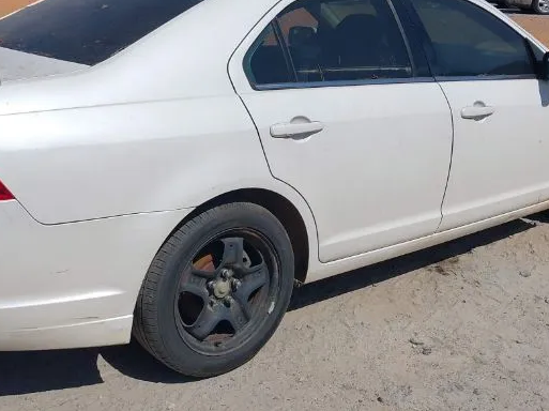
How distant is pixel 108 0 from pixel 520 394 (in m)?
2.58

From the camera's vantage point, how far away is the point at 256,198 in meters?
3.44

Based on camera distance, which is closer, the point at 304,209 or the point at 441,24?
the point at 304,209

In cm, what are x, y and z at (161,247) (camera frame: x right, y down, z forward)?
(-44, 16, 313)

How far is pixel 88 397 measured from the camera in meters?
3.34

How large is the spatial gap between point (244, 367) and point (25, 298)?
113cm

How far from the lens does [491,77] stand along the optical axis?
4.40 metres

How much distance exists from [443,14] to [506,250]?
5.14ft

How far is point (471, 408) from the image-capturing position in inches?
133

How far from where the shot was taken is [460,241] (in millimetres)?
5231

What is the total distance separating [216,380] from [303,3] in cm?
175

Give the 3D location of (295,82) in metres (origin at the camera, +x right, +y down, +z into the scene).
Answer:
(0.09, -0.54, 3.55)

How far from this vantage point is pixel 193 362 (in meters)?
3.37

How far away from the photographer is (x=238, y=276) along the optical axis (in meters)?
3.49

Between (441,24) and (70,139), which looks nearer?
(70,139)

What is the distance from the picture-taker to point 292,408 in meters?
3.32

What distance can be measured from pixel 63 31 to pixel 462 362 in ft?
7.72

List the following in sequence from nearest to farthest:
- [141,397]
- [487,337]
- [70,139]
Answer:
1. [70,139]
2. [141,397]
3. [487,337]

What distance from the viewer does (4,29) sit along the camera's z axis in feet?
12.9

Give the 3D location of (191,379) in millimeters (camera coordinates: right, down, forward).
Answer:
(-358, 744, 3483)

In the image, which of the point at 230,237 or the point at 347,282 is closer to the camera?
the point at 230,237

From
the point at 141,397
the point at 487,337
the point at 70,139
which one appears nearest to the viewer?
the point at 70,139

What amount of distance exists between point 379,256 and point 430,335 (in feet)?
1.47
